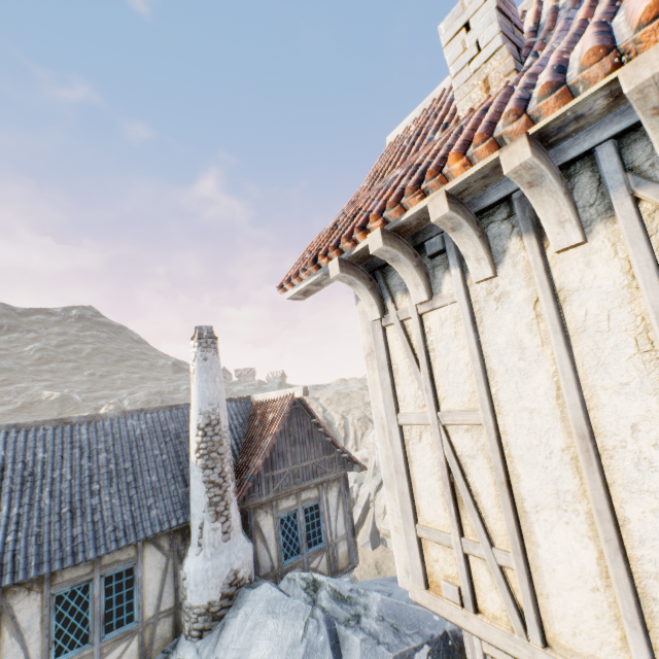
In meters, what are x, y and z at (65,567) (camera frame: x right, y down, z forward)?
(-5.47, 4.93, 6.82)

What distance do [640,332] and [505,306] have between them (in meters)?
0.69

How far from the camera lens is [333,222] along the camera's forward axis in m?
3.95

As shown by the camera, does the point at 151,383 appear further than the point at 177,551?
Yes

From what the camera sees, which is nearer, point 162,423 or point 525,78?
point 525,78

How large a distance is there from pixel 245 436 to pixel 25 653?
20.9 ft

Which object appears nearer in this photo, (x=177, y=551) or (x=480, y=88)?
(x=480, y=88)

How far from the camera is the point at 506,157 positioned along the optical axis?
5.73 feet

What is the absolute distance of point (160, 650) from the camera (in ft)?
25.8

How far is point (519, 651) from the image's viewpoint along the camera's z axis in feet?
6.75

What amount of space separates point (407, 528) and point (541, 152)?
2885mm

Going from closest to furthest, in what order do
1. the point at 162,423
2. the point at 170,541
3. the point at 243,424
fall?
the point at 170,541 → the point at 162,423 → the point at 243,424

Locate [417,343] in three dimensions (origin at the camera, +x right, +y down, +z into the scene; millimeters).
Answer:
(730, 115, 2732)

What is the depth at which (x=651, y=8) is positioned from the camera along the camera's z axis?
1188 millimetres

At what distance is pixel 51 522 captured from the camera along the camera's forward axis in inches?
290

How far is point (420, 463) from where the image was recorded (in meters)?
2.75

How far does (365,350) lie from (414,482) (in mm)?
1283

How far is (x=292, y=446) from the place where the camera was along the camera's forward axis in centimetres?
1042

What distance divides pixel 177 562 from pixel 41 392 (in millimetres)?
65116

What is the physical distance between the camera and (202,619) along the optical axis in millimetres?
7441

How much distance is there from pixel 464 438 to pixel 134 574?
936 cm

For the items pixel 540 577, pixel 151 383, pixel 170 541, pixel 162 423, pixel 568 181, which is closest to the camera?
pixel 568 181

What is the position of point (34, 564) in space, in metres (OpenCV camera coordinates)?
(-5.94, 4.74, 6.63)
